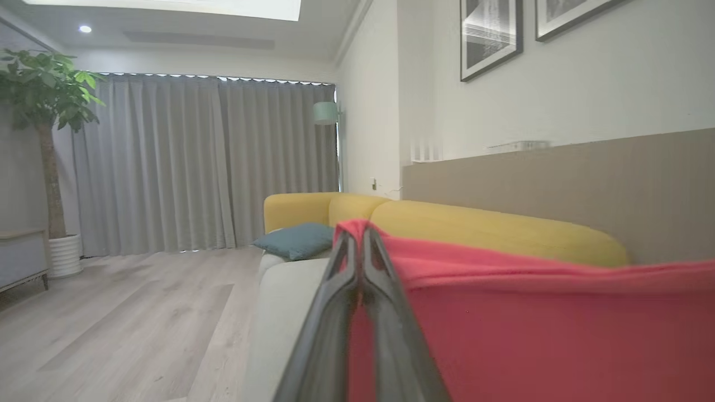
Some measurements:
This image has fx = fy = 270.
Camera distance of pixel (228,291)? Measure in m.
2.06
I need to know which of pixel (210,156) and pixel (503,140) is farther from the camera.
pixel (210,156)
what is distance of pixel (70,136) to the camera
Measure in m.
2.89
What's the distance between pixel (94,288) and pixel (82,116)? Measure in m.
1.51
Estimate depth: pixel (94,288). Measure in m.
2.12
